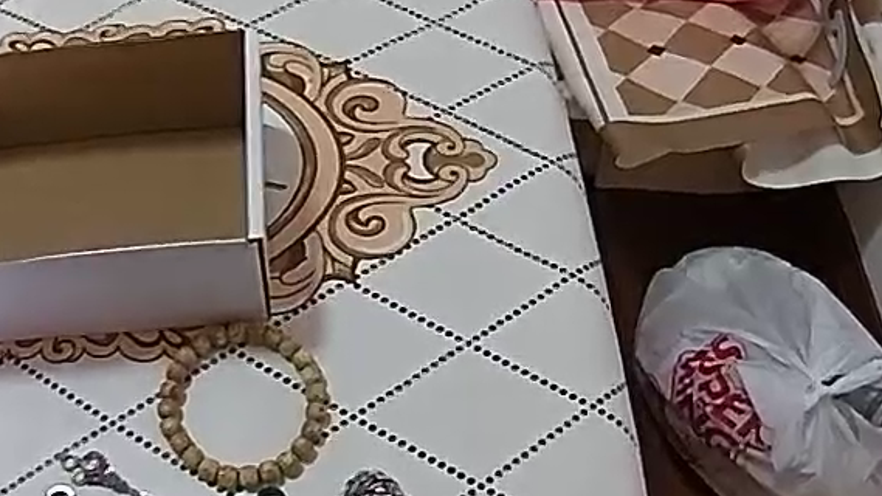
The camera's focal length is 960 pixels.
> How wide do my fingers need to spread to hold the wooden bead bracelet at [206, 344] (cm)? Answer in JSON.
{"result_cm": 7.5}
